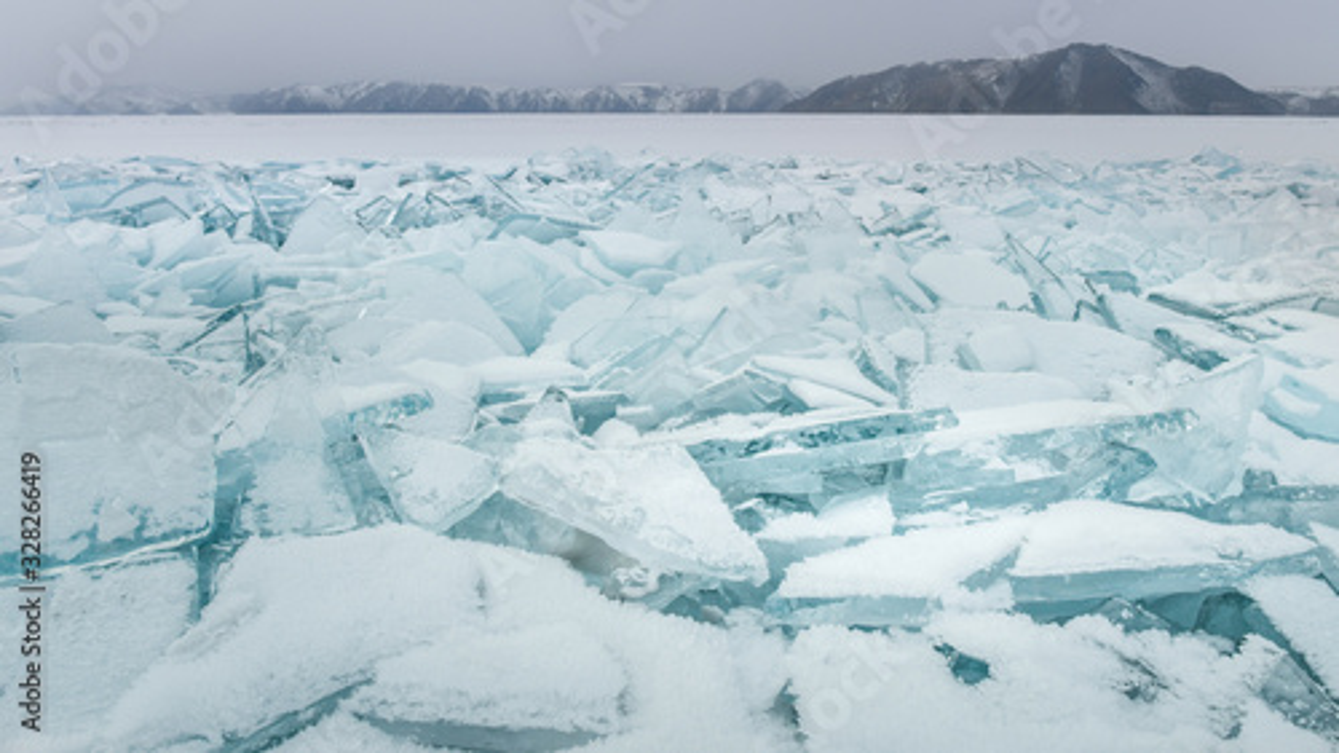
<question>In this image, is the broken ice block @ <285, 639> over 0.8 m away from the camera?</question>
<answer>yes</answer>
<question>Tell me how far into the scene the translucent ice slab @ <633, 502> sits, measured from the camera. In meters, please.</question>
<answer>Around 2.05 m.</answer>
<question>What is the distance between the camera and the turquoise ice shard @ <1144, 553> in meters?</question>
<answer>1.93 m or so.</answer>
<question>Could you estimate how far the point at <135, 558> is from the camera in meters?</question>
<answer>1.92 m or so.</answer>
